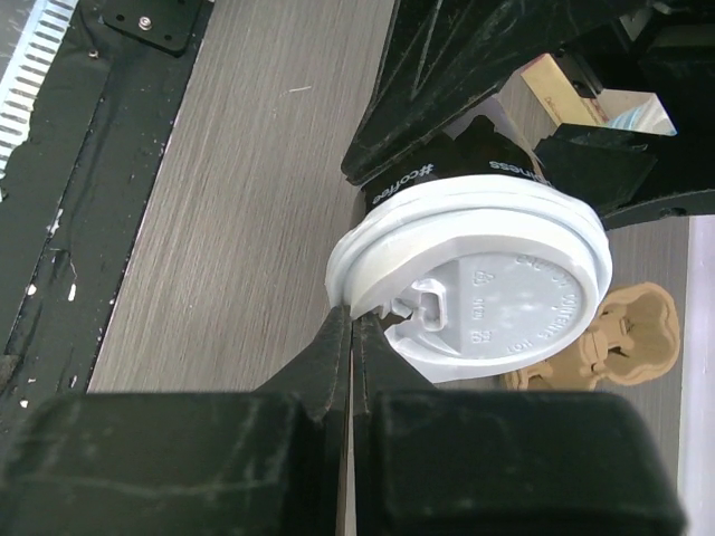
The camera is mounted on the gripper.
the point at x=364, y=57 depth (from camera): 476 millimeters
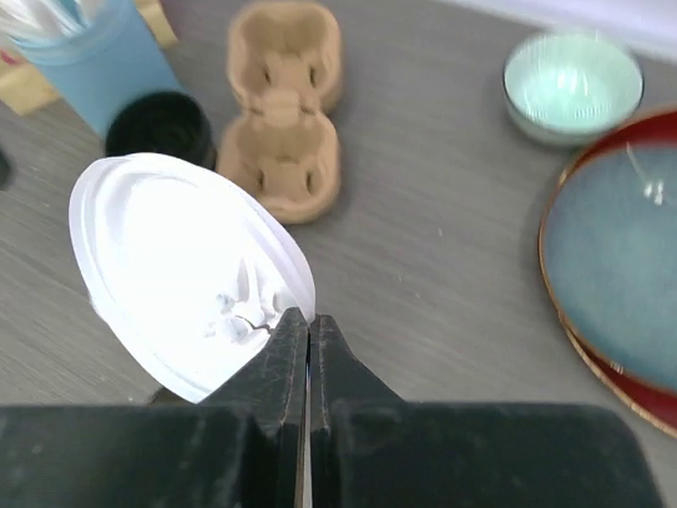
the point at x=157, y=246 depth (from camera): 169 millimeters
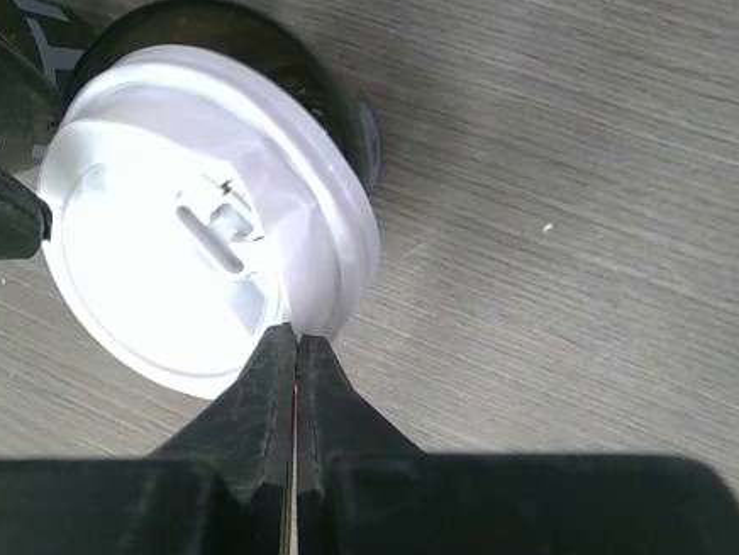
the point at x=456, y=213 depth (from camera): 249 millimeters
